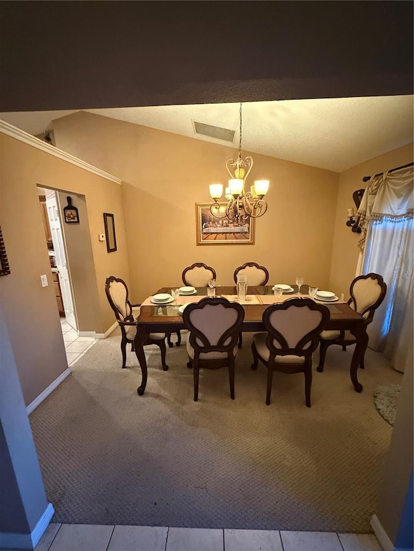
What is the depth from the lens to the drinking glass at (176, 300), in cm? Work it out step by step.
Opposite edges: (176, 288), (176, 309)
Physical span across the view ≈ 25.0 cm
Span in the image = 309 - 288 = 21 px
Focal length ≈ 220 px
Distance from the camera = focal length * physical span / span in the image = 220 * 25.0 / 21 = 261.9 cm
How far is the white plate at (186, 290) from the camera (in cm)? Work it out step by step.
Opposite edges: (178, 290), (196, 290)
Physical span across the view ≈ 22.0 cm
Span in the image = 196 - 178 = 18 px
Distance from the camera = focal length * physical span / span in the image = 220 * 22.0 / 18 = 268.9 cm
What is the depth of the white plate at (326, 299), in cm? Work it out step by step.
Opposite edges: (313, 298), (338, 299)
Physical span across the view ≈ 26.1 cm
Span in the image = sqrt((338 - 313)^2 + (299 - 298)^2) = 25 px
Distance from the camera = focal length * physical span / span in the image = 220 * 26.1 / 25 = 229.7 cm
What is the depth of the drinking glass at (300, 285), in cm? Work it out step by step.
Opposite edges: (299, 277), (299, 294)
Physical span across the view ≈ 19.6 cm
Span in the image = 294 - 277 = 17 px
Distance from the camera = focal length * physical span / span in the image = 220 * 19.6 / 17 = 253.6 cm
